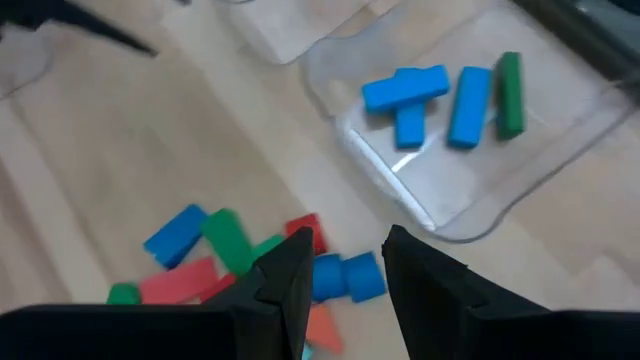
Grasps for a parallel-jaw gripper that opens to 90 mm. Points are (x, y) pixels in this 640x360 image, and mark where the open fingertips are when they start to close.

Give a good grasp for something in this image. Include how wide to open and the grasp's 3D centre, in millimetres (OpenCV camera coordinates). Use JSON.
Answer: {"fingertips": [[356, 103], [449, 105]], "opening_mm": 88, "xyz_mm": [78, -75, 312]}

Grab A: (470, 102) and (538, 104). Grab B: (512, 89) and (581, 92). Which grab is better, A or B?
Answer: A

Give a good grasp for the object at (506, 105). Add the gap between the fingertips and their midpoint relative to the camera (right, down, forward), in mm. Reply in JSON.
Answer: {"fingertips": [[477, 99], [531, 107]], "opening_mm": 49, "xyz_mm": [172, -74, 303]}

